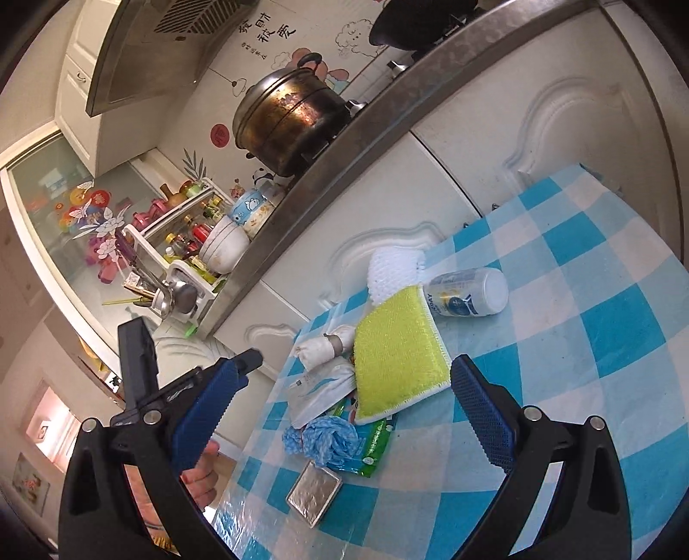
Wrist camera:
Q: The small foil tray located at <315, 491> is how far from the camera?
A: Approx. 195 millimetres
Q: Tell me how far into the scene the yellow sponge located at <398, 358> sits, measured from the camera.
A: Approx. 209 millimetres
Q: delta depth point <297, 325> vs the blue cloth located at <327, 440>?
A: Approx. 424 millimetres
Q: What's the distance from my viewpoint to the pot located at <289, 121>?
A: Approx. 464 millimetres
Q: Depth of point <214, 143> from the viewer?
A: Approx. 889 millimetres
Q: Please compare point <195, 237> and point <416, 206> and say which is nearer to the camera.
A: Point <416, 206>
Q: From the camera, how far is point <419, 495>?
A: Approx. 138 millimetres
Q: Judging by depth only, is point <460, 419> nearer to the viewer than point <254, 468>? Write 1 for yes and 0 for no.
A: 1
